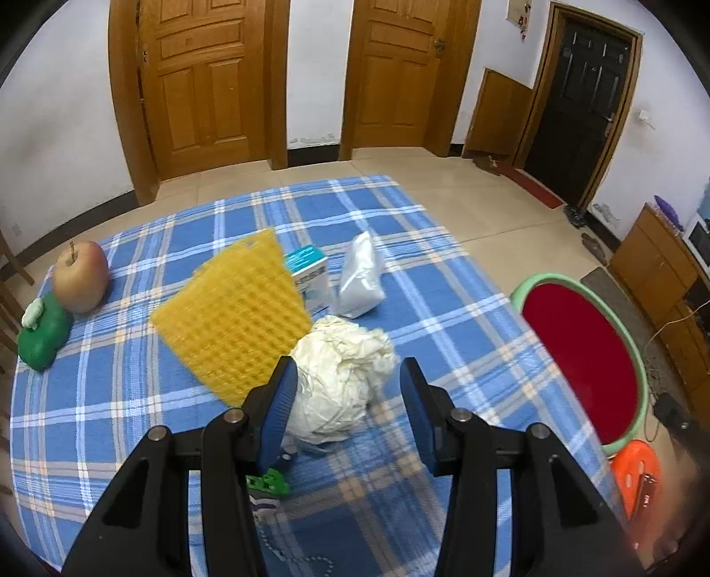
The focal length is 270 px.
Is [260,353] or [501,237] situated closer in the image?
[260,353]

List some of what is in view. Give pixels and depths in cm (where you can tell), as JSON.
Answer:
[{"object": "green wrapper", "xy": [269, 484], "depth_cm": 11.1}, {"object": "small teal box", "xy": [309, 270], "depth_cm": 16.9}, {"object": "apple", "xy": [82, 277]}, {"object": "blue plaid table", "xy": [133, 400], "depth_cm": 13.9}, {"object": "green toy", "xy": [42, 335]}, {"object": "white plastic pouch", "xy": [362, 277], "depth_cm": 18.9}]

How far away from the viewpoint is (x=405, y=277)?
23.8cm

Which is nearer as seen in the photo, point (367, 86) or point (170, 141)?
point (170, 141)

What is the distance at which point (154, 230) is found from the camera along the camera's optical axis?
0.856ft

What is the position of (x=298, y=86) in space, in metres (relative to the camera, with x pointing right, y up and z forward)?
(-0.297, 1.163, 1.188)

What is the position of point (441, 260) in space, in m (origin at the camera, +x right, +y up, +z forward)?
(0.089, 0.032, 0.259)

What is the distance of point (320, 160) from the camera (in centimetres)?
163.3

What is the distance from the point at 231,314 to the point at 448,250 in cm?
22.2

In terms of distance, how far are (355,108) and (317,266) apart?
1722 millimetres

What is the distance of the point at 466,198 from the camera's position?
1.53 metres

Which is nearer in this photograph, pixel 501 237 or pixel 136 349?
pixel 136 349

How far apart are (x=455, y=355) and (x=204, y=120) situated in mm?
1861

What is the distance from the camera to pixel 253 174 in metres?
1.50

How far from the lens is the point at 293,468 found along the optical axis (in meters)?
0.13

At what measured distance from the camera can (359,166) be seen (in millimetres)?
1650

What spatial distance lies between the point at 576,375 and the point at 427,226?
34.6 cm

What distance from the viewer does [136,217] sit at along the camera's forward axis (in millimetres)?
1187
